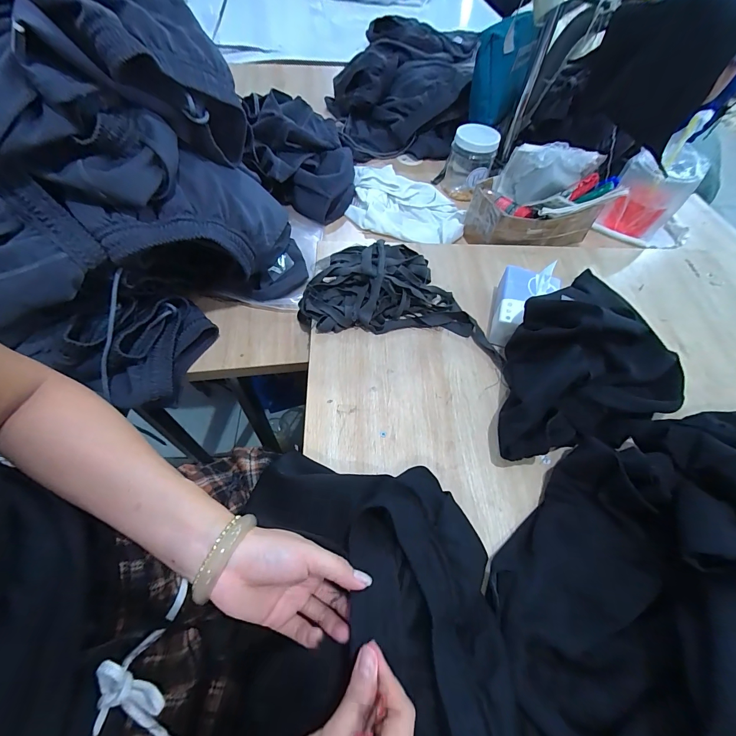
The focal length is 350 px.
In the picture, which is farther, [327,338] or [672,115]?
[672,115]

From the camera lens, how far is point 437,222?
0.729 meters

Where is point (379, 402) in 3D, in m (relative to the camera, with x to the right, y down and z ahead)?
(0.015, 0.046, 0.465)

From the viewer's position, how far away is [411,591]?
0.303 metres

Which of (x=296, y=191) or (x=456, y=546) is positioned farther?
(x=296, y=191)

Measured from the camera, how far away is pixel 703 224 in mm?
792

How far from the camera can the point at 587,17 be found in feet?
1.986

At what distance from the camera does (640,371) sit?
1.440 feet

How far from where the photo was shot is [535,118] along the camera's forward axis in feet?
2.604

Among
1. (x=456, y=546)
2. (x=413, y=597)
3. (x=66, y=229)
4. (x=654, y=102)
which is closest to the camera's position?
(x=413, y=597)

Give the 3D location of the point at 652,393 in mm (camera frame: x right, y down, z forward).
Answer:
(355, 31, 438)

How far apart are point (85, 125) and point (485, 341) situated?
1.783ft

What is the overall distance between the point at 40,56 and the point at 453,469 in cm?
59.7

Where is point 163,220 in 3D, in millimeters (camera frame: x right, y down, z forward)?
(-255, -183, 436)

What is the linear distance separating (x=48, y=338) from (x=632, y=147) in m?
1.116

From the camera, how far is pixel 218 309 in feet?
1.922

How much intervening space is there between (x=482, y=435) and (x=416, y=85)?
80.0 centimetres

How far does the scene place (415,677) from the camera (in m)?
0.274

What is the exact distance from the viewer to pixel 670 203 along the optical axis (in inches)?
26.97

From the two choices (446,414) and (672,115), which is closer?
(446,414)

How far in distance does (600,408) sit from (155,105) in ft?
2.103

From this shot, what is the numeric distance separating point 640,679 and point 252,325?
61.0 cm

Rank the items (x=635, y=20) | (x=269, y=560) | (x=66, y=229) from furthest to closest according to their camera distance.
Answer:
(x=635, y=20) > (x=66, y=229) > (x=269, y=560)
